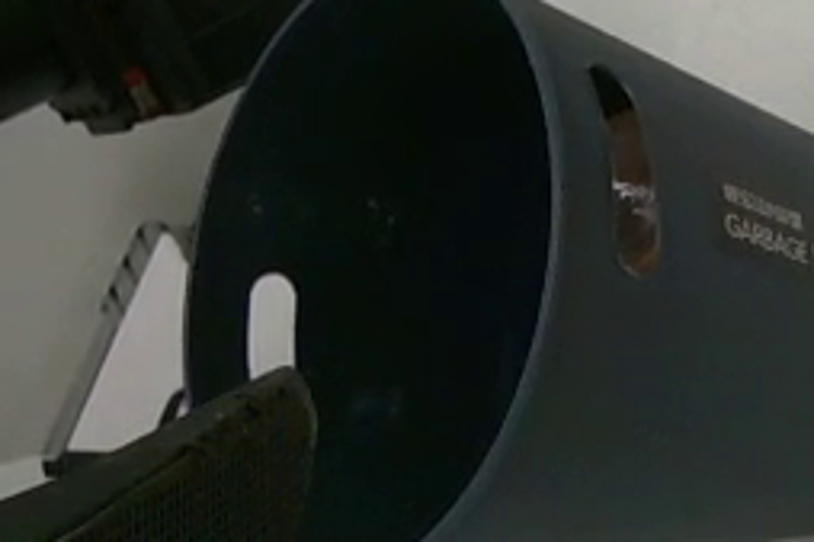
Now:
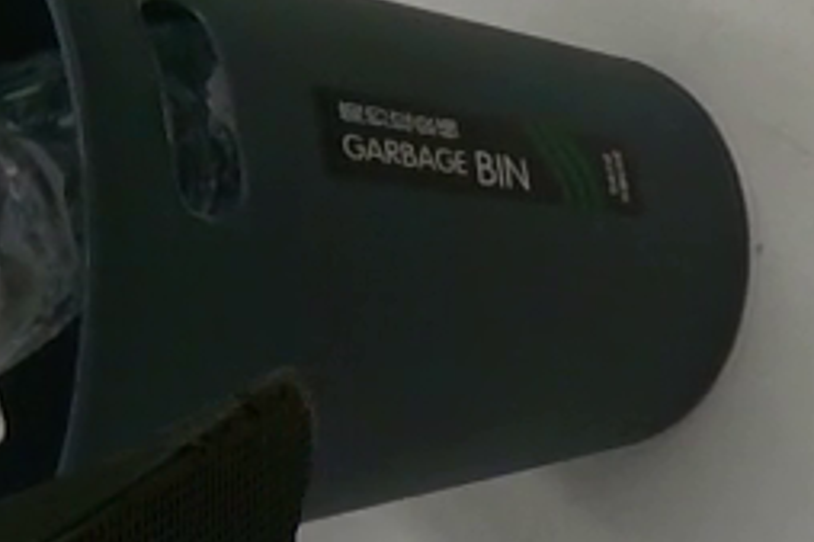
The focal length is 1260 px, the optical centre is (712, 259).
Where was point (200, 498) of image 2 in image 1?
on the gripper
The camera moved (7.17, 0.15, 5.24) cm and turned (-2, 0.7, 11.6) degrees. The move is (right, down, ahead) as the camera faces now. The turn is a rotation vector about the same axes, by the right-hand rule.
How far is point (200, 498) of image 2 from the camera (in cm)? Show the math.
In image 1: it moves with the camera, so can't triangulate
Depth ≈ 11.8 cm
